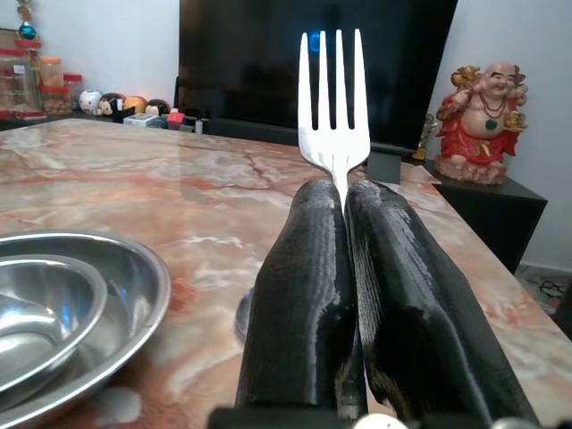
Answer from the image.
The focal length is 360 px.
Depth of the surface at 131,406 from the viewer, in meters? roughly 0.21 m
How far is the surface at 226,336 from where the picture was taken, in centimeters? roughly 27 cm
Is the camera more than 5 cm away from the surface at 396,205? yes
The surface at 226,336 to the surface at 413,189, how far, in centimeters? roughly 52 cm
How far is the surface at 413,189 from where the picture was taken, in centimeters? roughly 68 cm
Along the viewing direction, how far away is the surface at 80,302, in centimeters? roughly 23 cm
